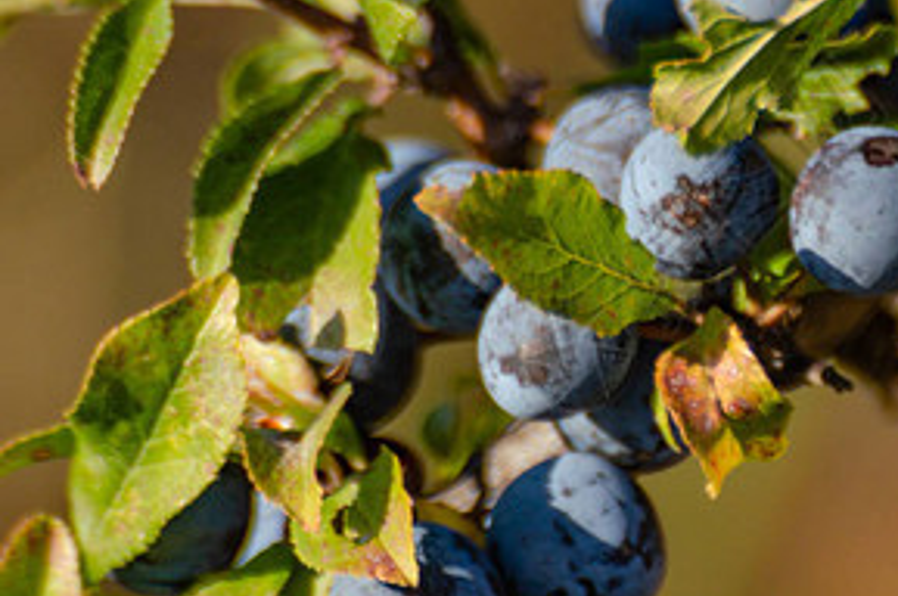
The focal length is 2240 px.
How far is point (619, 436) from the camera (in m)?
0.18
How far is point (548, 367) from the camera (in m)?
0.17
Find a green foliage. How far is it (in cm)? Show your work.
Location: (153, 423)
Endpoints: (88, 578), (222, 277)
Size in the image = √((222 − 88)² + (578 − 277)²) = 329 px
Real size ≈ 2.5 cm
Depth = focal length × real size ÷ size in the image = 2240 × 2.5 ÷ 329 = 17.0 cm
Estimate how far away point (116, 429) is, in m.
0.17
